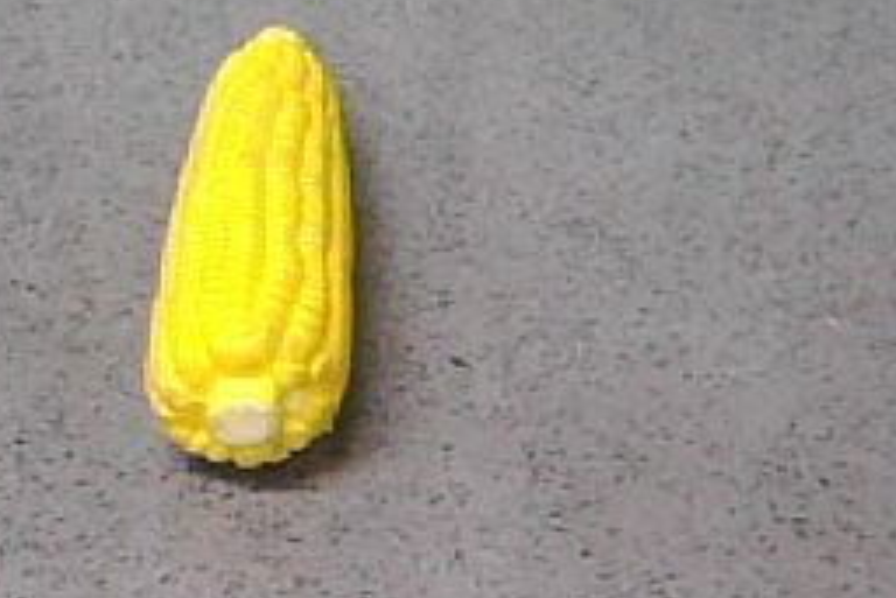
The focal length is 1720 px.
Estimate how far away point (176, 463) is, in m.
0.432
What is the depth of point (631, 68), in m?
0.581
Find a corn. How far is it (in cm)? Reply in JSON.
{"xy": [246, 365], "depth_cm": 40.3}
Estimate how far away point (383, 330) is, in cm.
47.4
